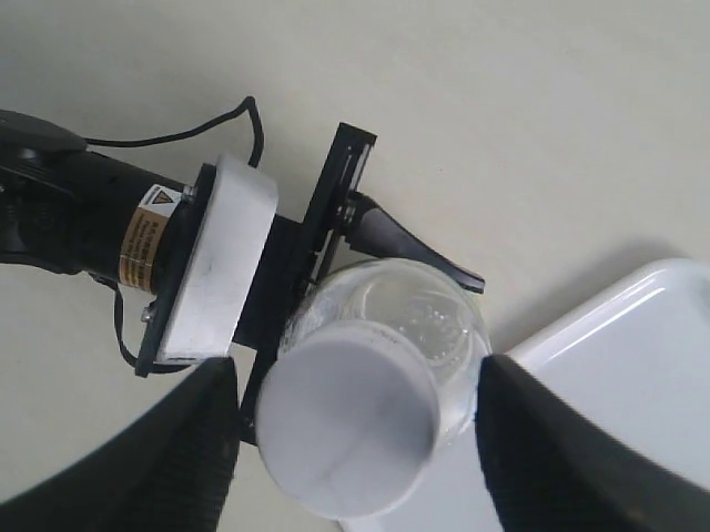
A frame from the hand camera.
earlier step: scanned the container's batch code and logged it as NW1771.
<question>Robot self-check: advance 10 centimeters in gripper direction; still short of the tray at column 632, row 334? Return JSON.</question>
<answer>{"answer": true}</answer>
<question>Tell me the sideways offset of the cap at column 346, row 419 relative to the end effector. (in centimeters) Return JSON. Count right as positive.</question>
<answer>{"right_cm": -0.3}</answer>
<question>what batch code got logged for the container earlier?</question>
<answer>the batch code logged was NW1771.</answer>
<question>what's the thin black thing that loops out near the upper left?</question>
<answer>a cable</answer>
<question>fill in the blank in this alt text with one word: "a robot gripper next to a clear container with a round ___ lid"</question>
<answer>white</answer>
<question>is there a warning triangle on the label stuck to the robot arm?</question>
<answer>yes, there is</answer>
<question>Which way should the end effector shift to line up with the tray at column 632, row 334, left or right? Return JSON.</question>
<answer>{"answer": "right"}</answer>
